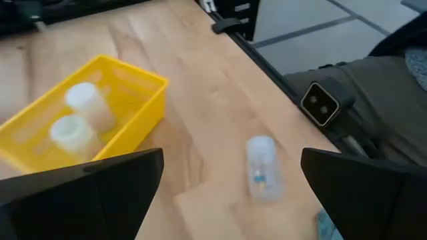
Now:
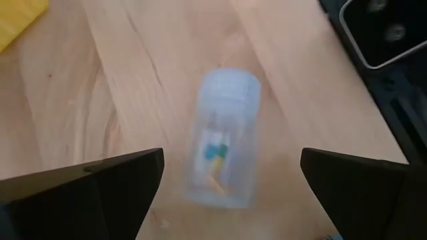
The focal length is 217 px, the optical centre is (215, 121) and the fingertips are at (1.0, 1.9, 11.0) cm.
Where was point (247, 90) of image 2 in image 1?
[268, 145]
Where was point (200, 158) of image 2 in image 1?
[252, 183]
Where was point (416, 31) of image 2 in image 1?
[331, 107]
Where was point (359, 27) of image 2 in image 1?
[310, 109]
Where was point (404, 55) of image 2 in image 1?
[331, 118]
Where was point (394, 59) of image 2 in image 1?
[329, 120]
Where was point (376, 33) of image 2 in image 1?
[317, 111]
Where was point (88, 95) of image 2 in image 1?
[188, 153]
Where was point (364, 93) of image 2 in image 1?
[324, 137]
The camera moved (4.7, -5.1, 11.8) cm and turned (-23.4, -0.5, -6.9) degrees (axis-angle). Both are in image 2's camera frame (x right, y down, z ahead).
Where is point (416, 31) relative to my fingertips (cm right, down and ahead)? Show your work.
Match in image 1: (331, 107)
Lens distortion: small
Corrected for the turn = (331, 107) rotated by (23.4, 0.5, 6.9) degrees = (353, 27)
Disparity in x = 353 - 416 = -63 px
Pixels from centre = 353 - 215 = 138 px
Depth = (focal length × move right - pixels from centre × move ahead) / disparity = (217 × 4.7 - 138 × 11.8) / (-63) = (1019.9 - 1628.4) / (-63) = -608.5 / (-63) = 9.7 cm
Right of the camera ≈ 9.1 cm
Down from the camera ≈ -4.1 cm
Offset = (right, down, depth) - fingertips = (9.1, -4.1, 9.7) - (1.0, 1.9, 11.0) = (8.1, -6.0, -1.3) cm
Between the fingers? no
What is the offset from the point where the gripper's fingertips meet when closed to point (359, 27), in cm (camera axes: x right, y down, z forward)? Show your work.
Match in image 1: (310, 109)
Lens distortion: small
Corrected for the turn = (310, 109) rotated by (23.4, 0.5, 6.9) degrees = (329, 26)
Disparity in x = 329 - 359 = -30 px
Pixels from centre = 329 - 215 = 114 px
Depth = (focal length × move right - pixels from centre × move ahead) / disparity = (217 × 4.7 - 114 × 11.8) / (-30) = (1019.9 - 1345.2) / (-30) = -325.3 / (-30) = 10.8 cm
Right of the camera ≈ 7.3 cm
Down from the camera ≈ -4.8 cm
Offset = (right, down, depth) - fingertips = (7.3, -4.8, 10.8) - (1.0, 1.9, 11.0) = (6.3, -6.7, -0.2) cm
Between the fingers? no
